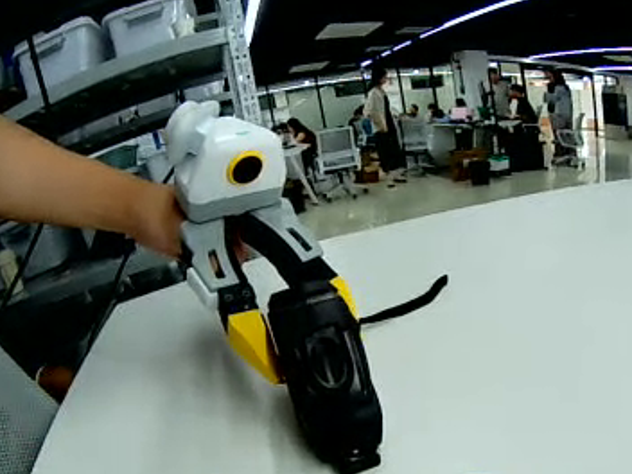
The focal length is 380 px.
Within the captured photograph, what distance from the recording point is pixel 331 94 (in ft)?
18.97

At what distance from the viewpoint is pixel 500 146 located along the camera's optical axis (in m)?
4.29

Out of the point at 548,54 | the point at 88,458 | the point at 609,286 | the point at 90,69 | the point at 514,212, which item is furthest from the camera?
the point at 548,54

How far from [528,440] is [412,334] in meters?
0.14

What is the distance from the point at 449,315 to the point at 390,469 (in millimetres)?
169

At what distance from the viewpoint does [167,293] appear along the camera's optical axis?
52.3 centimetres

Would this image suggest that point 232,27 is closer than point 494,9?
Yes

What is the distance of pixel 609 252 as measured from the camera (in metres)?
0.36

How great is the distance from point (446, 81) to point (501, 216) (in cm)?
581.1

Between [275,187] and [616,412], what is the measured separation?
284 mm

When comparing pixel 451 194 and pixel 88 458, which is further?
pixel 451 194

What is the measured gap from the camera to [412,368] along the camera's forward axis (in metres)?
0.25

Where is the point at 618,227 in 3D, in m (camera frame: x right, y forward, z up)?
(0.439, 0.430, 0.036)

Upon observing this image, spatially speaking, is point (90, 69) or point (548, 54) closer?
point (90, 69)

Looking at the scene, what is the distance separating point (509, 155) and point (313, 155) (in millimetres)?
2396

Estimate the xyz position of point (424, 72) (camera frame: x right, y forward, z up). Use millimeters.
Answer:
(1659, 5555, 2709)

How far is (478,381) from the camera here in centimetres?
22.0

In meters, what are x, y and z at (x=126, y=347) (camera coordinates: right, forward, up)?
(-0.218, 0.380, -0.116)

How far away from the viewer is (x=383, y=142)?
5169mm

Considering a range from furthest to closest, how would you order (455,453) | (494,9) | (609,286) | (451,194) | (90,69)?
(494,9) > (451,194) > (90,69) > (609,286) > (455,453)

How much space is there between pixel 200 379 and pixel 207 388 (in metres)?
0.02

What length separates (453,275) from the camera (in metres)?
0.38

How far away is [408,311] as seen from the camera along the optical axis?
328 mm
